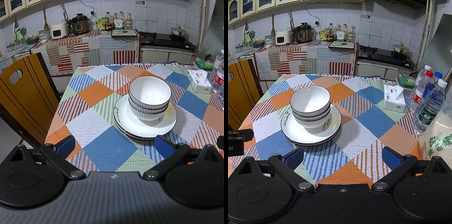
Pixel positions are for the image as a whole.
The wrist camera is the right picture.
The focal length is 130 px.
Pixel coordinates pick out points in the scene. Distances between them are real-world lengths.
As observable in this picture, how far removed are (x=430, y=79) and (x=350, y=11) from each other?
1.54 m

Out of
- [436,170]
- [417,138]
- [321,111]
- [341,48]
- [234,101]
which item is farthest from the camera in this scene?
[341,48]

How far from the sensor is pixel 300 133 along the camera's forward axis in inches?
16.10

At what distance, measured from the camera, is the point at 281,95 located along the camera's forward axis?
605 mm

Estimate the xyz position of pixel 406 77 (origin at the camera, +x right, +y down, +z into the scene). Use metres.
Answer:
(0.322, -0.176, 0.557)

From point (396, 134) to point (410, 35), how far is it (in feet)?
5.60

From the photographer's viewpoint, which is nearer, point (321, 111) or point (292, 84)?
point (321, 111)

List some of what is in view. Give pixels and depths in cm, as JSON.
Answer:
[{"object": "bowls", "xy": [310, 105], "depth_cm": 39.4}, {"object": "tissue box", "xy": [394, 102], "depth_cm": 51.0}]

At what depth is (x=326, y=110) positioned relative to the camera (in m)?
0.36

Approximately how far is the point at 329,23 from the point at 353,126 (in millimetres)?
1617

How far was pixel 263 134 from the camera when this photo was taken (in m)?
0.42

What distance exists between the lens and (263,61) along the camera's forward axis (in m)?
1.44

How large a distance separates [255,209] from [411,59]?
1923mm

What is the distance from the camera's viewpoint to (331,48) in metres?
1.31

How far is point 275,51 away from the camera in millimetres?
1351

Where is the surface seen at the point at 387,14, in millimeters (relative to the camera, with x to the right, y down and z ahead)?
(615, -1319, 1274)

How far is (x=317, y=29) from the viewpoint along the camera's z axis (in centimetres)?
151.9

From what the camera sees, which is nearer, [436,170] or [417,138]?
[436,170]
